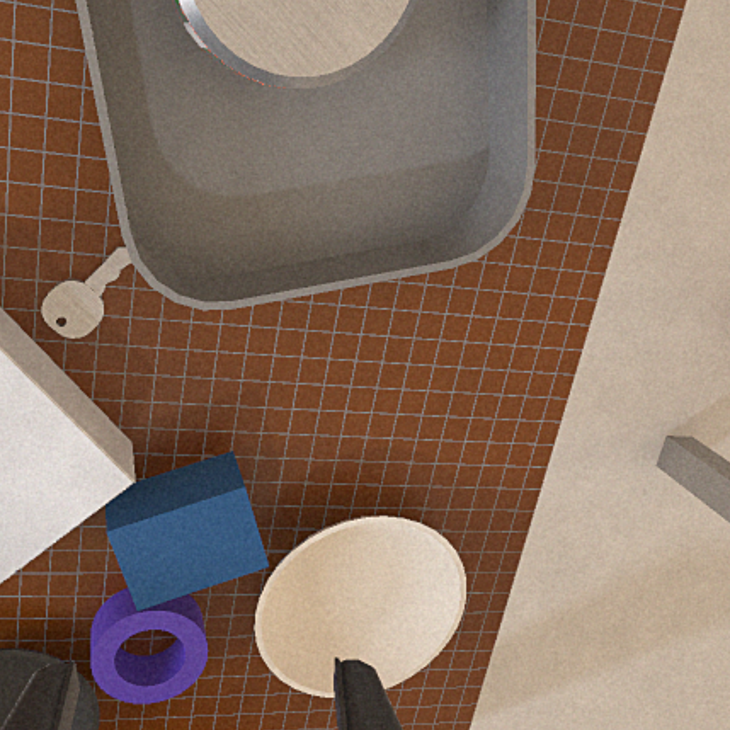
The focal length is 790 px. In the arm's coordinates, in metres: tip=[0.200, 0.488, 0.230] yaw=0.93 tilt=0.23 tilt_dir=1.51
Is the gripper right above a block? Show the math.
Block: at (184, 531)
Going straight down, the gripper lands at: (140, 294)
Gap right in the picture ≈ 0.011 m
Gap up in the picture ≈ -0.093 m
Picture right, in the arm's axes = (cos(yaw), sin(yaw)) = (cos(0.93), sin(0.93)) = (0.598, 0.802)
Picture up, in the arm's axes = (-sin(yaw), cos(yaw)) = (-0.802, 0.598)
Move = gap right * picture right + gap up * picture up = 0.011 * (0.598, 0.802) + (-0.093) * (-0.802, 0.598) = (0.081, -0.047) m
New position = tip + move = (0.200, 0.488) + (0.081, -0.047) = (0.281, 0.441) m
Length of the move = sqrt(0.081^2 + (-0.047)^2) = 0.094 m
Lined up (within 0.02 m)? 0.094 >= 0.02, so no
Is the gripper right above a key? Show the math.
Key: at (82, 298)
Going straight down, the gripper lands at: (140, 294)
Gap right in the picture ≈ -0.022 m
Gap up in the picture ≈ 0.001 m
Picture right, in the arm's axes = (cos(yaw), sin(yaw)) = (cos(0.93), sin(0.93)) = (0.598, 0.802)
Picture up, in the arm's axes = (-sin(yaw), cos(yaw)) = (-0.802, 0.598)
Move = gap right * picture right + gap up * picture up = -0.022 * (0.598, 0.802) + 0.001 * (-0.802, 0.598) = (-0.014, -0.017) m
New position = tip + move = (0.200, 0.488) + (-0.014, -0.017) = (0.186, 0.471) m
Length of the move = sqrt((-0.014)^2 + (-0.017)^2) = 0.022 m
Lined up (within 0.02 m)? 0.022 >= 0.02, so no
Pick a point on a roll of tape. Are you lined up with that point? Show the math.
Roll of tape: at (147, 669)
Going straight down, the gripper lands at: (140, 294)
Gap right in the picture ≈ -0.009 m
Gap up in the picture ≈ -0.182 m
Picture right, in the arm's axes = (cos(yaw), sin(yaw)) = (cos(0.93), sin(0.93)) = (0.598, 0.802)
Picture up, in the arm's axes = (-sin(yaw), cos(yaw)) = (-0.802, 0.598)
Move = gap right * picture right + gap up * picture up = -0.009 * (0.598, 0.802) + (-0.182) * (-0.802, 0.598) = (0.141, -0.116) m
New position = tip + move = (0.200, 0.488) + (0.141, -0.116) = (0.341, 0.372) m
Length of the move = sqrt(0.141^2 + (-0.116)^2) = 0.183 m
Lined up (within 0.02 m)? 0.183 >= 0.02, so no
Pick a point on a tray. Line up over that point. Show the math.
Tray: at (317, 157)
Going straight down, the gripper lands at: (140, 294)
Gap right in the picture ≈ 0.071 m
Gap up in the picture ≈ 0.052 m
Picture right, in the arm's axes = (cos(yaw), sin(yaw)) = (cos(0.93), sin(0.93)) = (0.598, 0.802)
Picture up, in the arm's axes = (-sin(yaw), cos(yaw)) = (-0.802, 0.598)
Move = gap right * picture right + gap up * picture up = 0.071 * (0.598, 0.802) + 0.052 * (-0.802, 0.598) = (0.001, 0.088) m
New position = tip + move = (0.200, 0.488) + (0.001, 0.088) = (0.201, 0.576) m
Length of the move = sqrt(0.001^2 + 0.088^2) = 0.088 m
Already lined up (within 0.02 m)? 0.088 >= 0.02, so no
